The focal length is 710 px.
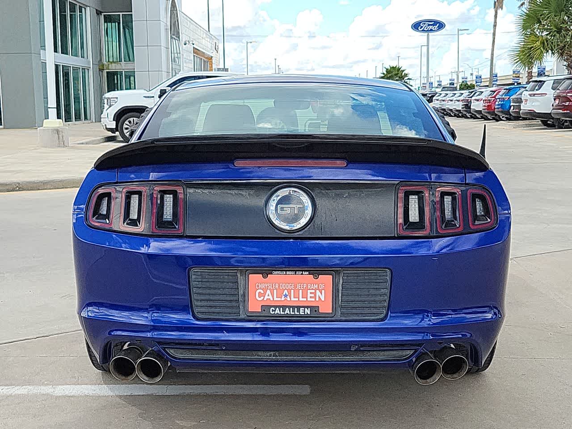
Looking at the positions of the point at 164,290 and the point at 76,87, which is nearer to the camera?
the point at 164,290

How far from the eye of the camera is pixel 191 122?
3.87 meters

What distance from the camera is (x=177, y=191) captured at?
9.27 ft

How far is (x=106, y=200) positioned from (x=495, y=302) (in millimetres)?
1666

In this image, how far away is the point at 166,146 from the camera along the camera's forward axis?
281 cm

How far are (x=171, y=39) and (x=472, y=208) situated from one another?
36.3 m

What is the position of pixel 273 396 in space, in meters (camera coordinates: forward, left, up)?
(3.42, 0.06, -0.88)

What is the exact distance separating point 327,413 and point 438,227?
1.04 m

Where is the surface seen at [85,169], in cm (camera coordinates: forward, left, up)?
(1284, 365, 82)

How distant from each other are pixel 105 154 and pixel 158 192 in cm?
35

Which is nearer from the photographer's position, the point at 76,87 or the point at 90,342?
the point at 90,342

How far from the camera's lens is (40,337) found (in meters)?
4.26

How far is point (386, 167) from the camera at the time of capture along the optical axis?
2.80 metres

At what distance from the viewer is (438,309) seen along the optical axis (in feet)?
9.15

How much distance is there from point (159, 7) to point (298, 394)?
104 ft

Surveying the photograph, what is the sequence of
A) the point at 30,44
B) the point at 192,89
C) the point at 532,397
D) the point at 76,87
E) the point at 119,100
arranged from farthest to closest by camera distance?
the point at 76,87 > the point at 30,44 > the point at 119,100 > the point at 192,89 > the point at 532,397

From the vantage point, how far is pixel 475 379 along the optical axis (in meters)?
3.65

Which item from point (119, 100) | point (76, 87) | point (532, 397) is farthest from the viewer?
point (76, 87)

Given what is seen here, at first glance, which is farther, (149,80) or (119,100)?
(149,80)

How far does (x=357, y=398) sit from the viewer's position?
3398 mm

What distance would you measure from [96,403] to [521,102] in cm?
2892

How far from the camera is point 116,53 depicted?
3659 centimetres

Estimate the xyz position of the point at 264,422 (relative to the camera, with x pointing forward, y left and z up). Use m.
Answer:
(3.13, 0.09, -0.92)
